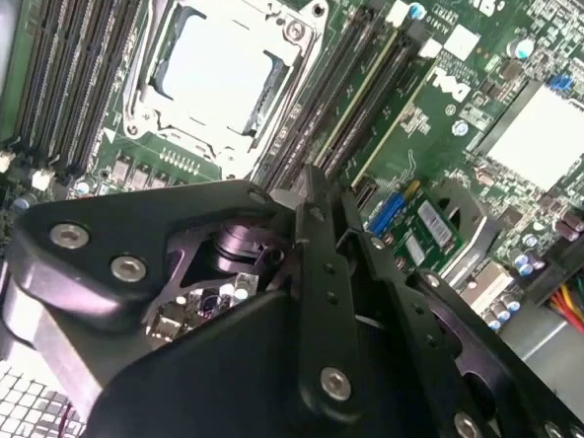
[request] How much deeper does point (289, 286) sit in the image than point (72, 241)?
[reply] Roughly 2.4 cm
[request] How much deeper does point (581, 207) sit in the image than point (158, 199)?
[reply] Roughly 13.1 cm
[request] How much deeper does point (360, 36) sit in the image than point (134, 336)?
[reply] Roughly 10.9 cm
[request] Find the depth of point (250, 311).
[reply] Roughly 8.0 cm
